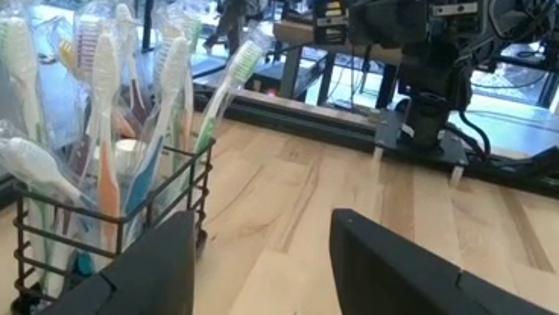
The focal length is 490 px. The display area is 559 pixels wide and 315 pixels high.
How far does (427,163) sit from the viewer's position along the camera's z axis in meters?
0.701

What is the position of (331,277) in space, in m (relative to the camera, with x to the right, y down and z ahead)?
(0.042, 0.100, 0.422)

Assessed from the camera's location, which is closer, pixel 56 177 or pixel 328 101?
pixel 56 177

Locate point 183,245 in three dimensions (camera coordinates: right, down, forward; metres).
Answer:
(-0.017, 0.015, 0.086)

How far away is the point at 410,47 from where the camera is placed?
665 millimetres

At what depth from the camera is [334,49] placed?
214.1 cm

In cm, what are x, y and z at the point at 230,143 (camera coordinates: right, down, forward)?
(-6.8, -1.9, 66.3)

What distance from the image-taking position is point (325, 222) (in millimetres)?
509

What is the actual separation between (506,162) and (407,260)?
699 millimetres

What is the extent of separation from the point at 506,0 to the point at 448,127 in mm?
221

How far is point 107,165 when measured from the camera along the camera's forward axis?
0.250 metres

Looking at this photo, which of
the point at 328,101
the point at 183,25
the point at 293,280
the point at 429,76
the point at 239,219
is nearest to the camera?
the point at 183,25

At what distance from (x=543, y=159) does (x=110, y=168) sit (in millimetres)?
613

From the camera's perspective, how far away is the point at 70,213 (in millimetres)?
268

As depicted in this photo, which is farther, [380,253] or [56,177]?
[56,177]

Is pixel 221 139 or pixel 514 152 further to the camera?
pixel 514 152

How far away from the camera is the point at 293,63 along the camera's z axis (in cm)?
195.9

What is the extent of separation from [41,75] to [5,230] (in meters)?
0.212

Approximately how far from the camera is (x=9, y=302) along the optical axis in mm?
319

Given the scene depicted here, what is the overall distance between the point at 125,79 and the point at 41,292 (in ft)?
0.486

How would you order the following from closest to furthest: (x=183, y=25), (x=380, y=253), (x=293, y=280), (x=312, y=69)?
(x=380, y=253) → (x=183, y=25) → (x=293, y=280) → (x=312, y=69)

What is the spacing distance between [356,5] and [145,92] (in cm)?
29.7

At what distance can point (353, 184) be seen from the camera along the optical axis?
2.005 feet
